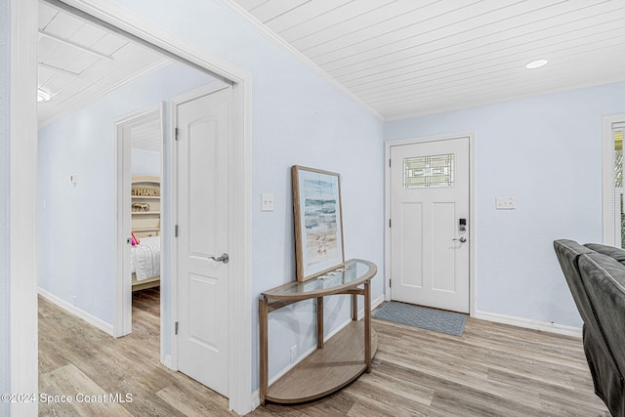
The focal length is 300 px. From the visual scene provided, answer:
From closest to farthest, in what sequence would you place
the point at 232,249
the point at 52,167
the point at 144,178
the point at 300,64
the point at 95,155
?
the point at 232,249, the point at 300,64, the point at 95,155, the point at 52,167, the point at 144,178

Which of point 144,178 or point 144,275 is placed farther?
point 144,178

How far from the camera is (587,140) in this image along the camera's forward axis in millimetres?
2789

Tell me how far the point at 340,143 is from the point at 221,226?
1.47 m

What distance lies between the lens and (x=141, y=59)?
2359 mm

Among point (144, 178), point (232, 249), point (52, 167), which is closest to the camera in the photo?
point (232, 249)

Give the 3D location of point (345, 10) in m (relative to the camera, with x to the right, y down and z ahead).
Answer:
(0.19, -1.18, 1.78)

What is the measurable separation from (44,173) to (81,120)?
128 centimetres

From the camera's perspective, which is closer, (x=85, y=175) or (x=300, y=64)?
(x=300, y=64)

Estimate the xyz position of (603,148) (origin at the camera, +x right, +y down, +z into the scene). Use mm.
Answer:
(2652, -544, 2727)

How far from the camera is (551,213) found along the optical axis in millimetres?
2930

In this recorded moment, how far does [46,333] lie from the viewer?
2.85 meters

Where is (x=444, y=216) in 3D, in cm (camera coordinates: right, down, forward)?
(154, 9, 348)

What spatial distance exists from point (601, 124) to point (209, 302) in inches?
146

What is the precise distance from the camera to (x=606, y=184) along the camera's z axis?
8.90ft

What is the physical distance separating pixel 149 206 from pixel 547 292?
6422 mm

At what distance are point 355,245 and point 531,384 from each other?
1.74 m

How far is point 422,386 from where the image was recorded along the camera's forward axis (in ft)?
6.75

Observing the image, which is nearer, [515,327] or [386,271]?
[515,327]

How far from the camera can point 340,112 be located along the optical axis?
9.54 feet

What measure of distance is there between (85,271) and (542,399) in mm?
4103

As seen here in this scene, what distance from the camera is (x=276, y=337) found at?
205cm

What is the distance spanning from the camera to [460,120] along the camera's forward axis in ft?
11.2
